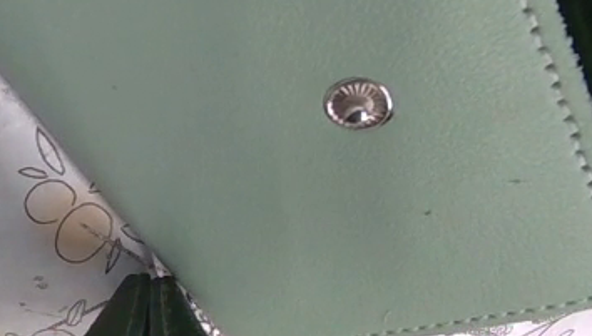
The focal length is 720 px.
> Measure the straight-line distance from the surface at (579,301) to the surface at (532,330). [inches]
4.9 in.
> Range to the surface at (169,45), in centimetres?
10.6 cm.
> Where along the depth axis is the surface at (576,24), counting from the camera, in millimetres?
99 mm.
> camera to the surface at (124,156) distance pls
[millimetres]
122 mm.
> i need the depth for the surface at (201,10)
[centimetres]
10.2 cm.
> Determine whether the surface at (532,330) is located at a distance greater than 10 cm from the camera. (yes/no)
Yes.
